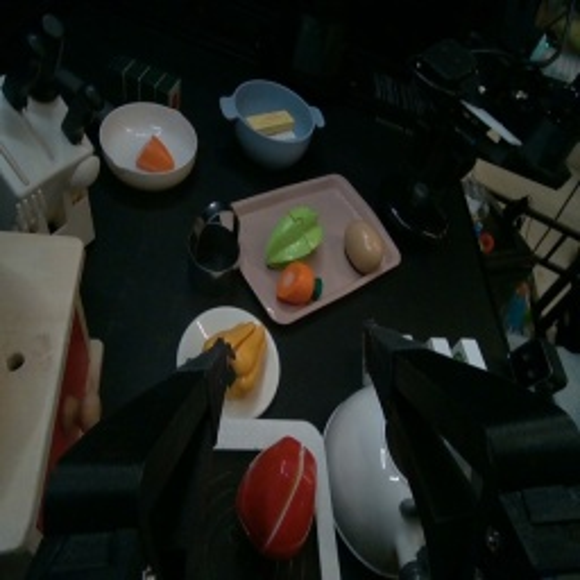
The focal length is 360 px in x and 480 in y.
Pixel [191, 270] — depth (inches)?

~14.3 in

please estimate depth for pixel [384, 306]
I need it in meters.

~0.428 m

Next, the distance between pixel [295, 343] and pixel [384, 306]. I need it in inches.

~4.9 in

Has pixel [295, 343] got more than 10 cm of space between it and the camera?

yes

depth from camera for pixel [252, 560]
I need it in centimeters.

~25.0 cm

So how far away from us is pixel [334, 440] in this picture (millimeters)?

~297 mm

